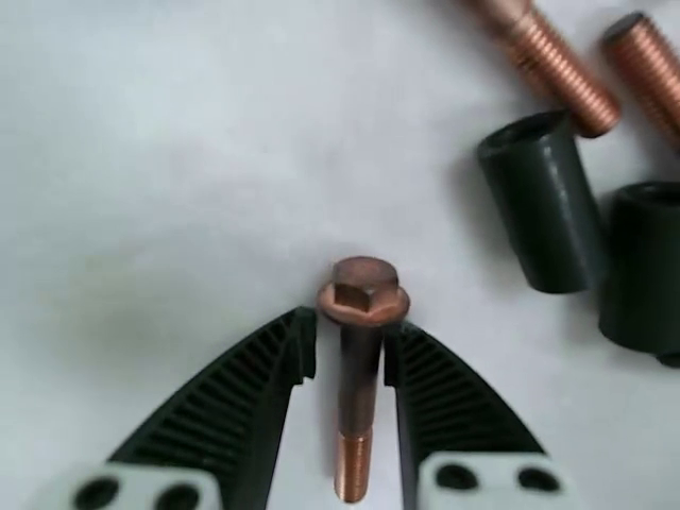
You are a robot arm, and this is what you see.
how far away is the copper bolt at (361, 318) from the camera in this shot 11.3 cm.
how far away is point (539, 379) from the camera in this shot 13.3 cm.
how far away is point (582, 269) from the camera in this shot 10.5 cm.
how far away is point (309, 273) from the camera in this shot 12.5 cm.
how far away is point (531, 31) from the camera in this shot 9.5 cm.
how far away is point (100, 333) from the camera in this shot 13.3 cm.
